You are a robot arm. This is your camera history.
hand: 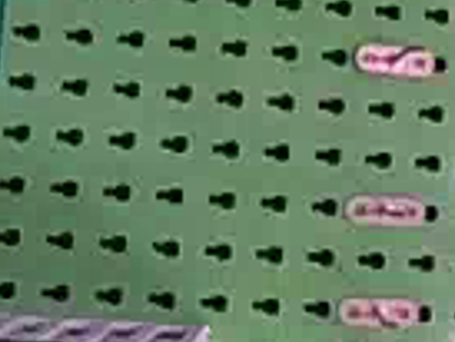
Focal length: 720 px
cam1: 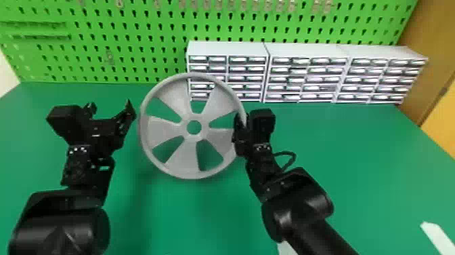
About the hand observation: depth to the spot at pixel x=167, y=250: 72.6 cm
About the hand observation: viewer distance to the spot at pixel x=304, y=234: 69.5 cm
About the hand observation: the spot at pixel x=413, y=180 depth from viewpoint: 68.3 cm
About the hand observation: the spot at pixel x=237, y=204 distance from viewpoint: 70.1 cm
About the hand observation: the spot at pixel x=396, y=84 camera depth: 68.7 cm
